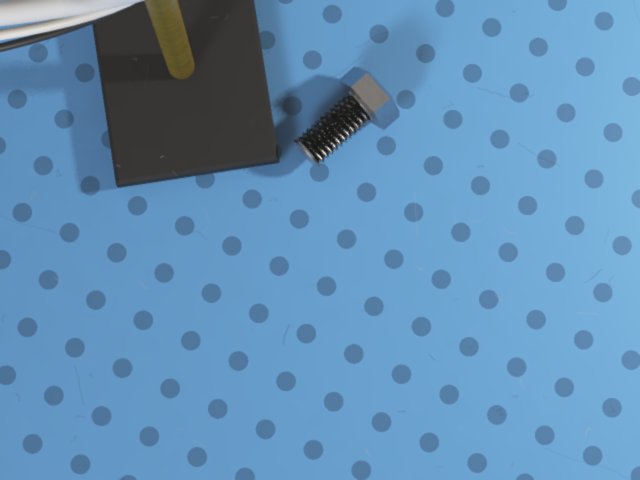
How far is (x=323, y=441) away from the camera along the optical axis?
877 millimetres

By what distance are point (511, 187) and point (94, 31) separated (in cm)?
23.8

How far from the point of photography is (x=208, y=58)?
881 millimetres

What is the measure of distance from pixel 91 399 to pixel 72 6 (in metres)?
0.246

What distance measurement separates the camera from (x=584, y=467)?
0.879 metres

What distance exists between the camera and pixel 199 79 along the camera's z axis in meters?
0.880

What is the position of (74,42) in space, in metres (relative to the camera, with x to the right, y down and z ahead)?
(-0.132, -0.106, 0.896)

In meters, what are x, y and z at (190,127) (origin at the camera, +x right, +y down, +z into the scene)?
(-0.068, -0.059, 0.878)

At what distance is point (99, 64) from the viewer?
0.881 m

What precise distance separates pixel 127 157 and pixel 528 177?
8.44 inches

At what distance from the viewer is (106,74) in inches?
34.63

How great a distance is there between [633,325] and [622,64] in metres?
0.141

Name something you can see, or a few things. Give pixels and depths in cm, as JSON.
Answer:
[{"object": "bolt", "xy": [348, 115], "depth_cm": 87.1}]

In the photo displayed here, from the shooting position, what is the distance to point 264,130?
0.878 metres

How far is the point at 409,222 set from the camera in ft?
2.920
